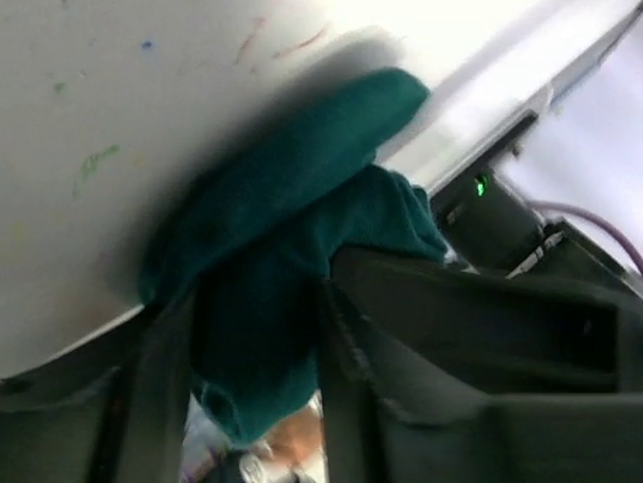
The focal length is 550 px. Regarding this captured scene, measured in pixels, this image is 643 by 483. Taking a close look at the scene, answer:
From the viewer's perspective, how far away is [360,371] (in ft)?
0.282

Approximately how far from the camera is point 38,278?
9.5cm

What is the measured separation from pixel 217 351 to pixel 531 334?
0.290 feet

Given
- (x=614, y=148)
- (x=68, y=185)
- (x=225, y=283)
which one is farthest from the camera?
(x=614, y=148)

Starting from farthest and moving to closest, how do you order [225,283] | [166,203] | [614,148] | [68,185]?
[614,148]
[225,283]
[166,203]
[68,185]

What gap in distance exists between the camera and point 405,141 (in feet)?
0.739

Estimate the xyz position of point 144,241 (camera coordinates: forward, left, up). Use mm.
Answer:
(117, 38, 0)

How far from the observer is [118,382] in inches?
3.22

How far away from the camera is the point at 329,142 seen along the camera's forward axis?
0.130 metres

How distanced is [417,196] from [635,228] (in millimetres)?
622

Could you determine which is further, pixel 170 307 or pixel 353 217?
pixel 353 217

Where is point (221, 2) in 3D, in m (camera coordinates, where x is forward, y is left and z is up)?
(0.078, 0.015, 0.035)

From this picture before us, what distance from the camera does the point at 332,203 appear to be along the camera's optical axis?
15.4 cm

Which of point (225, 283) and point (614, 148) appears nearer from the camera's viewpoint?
point (225, 283)

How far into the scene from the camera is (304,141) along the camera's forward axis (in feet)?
0.414

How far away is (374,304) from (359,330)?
5.1 centimetres

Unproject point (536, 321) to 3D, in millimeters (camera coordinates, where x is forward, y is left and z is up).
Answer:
(163, -61, -23)

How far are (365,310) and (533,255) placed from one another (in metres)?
0.291

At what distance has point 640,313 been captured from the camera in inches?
6.21

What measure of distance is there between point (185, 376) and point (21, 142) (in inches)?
3.27

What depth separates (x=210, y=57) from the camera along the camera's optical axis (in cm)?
8.5

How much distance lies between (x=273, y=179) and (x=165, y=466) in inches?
2.64

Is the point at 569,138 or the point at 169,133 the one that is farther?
the point at 569,138
